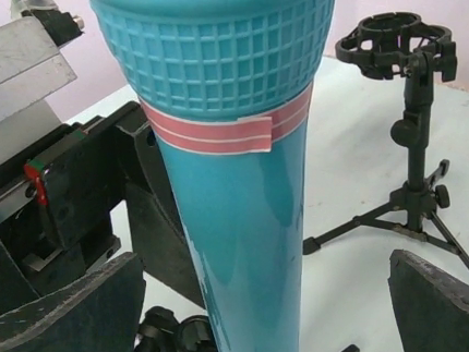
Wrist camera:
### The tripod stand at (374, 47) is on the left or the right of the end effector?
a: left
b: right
b: right

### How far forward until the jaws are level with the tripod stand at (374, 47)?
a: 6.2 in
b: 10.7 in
b: 10.7 in

